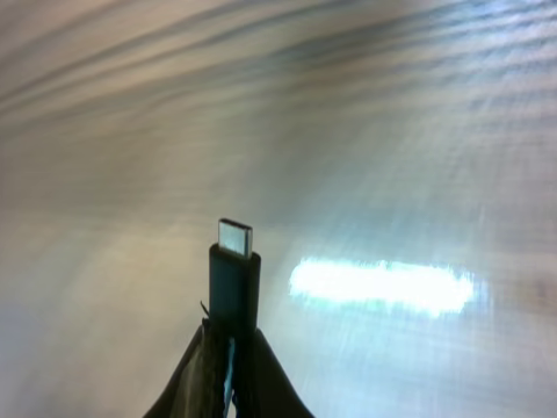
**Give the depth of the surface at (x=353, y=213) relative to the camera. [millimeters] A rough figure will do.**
approx. 159 millimeters

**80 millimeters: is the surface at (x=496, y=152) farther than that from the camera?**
yes

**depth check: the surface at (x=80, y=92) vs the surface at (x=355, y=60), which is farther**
the surface at (x=80, y=92)

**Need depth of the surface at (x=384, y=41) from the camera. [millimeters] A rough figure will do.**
approx. 129 millimeters

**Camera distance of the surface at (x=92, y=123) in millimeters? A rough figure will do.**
approx. 169 millimeters

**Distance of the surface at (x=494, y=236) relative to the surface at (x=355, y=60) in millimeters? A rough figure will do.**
approx. 84 millimeters

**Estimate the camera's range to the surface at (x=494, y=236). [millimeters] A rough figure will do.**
approx. 150 millimeters

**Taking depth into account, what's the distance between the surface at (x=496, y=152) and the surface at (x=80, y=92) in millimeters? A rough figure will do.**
approx. 170 millimeters

